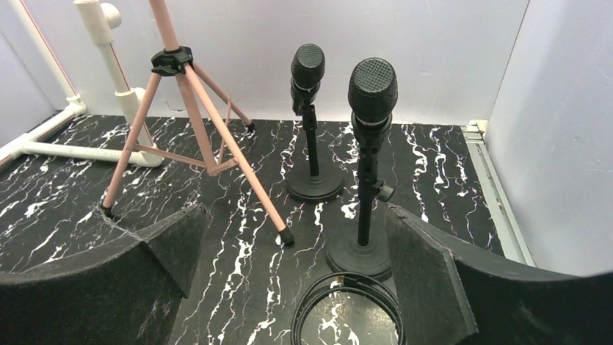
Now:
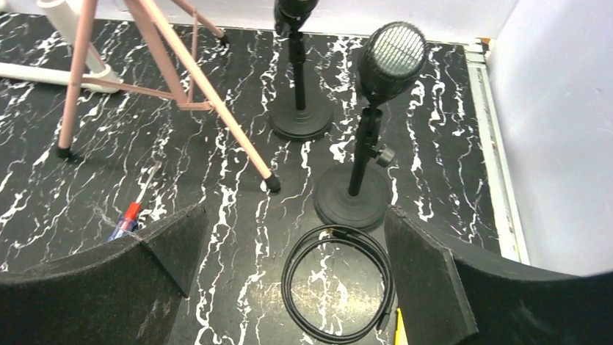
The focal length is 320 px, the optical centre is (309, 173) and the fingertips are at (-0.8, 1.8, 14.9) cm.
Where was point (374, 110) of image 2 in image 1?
[370, 148]
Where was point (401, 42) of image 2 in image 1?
[375, 69]
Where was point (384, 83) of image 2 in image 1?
[366, 102]
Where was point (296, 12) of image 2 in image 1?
[307, 84]
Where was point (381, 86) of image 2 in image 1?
[366, 109]
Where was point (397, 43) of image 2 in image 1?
[371, 70]
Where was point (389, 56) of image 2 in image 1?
[365, 79]
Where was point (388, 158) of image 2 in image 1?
[388, 193]
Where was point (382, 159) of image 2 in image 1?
[382, 195]
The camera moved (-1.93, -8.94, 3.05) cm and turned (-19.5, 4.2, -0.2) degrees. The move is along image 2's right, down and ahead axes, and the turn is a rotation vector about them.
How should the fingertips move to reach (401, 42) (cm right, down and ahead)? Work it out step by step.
Match in image 1: (375, 69)
Lens distortion: small
With the camera's turn undone = (375, 69) rotated by (19.5, -4.2, 0.2) degrees = (362, -70)
Parallax in y = -70 - 42 = -112 px
Pixels from centre = -70 - 173 = -243 px
Depth = (focal length · move down - pixels from centre · move ahead) / parallax = (320 · (-8.94) - (-243) · 3.05) / (-112) = (-2860.8 - (-741.15)) / (-112) = -2119.65 / (-112) = 18.9 cm
Right of the camera = (x - centre x) · depth / focal length = (401 - 309) · 18.9 / 320 = 5.4 cm
Down from the camera = (y - centre y) · depth / focal length = (42 - 173) · 18.9 / 320 = -7.7 cm
Offset = (right, down, depth) - fingertips = (5.4, -7.7, 18.9) - (-0.8, 1.8, 14.9) = (6.2, -9.5, 4.0) cm
Between the fingers? no
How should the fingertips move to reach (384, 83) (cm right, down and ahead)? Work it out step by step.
Match in image 1: (366, 102)
Lens distortion: small
With the camera's turn undone = (366, 102) rotated by (19.5, -4.2, 0.2) degrees = (349, -25)
Parallax in y = -25 - 83 = -108 px
Pixels from centre = -25 - 173 = -198 px
Depth = (focal length · move down - pixels from centre · move ahead) / parallax = (320 · (-8.94) - (-198) · 3.05) / (-108) = (-2860.8 - (-603.9)) / (-108) = -2256.9 / (-108) = 20.9 cm
Right of the camera = (x - centre x) · depth / focal length = (384 - 309) · 20.9 / 320 = 4.9 cm
Down from the camera = (y - centre y) · depth / focal length = (83 - 173) · 20.9 / 320 = -5.9 cm
Offset = (right, down, depth) - fingertips = (4.9, -5.9, 20.9) - (-0.8, 1.8, 14.9) = (5.7, -7.7, 6.0) cm
Between the fingers? no
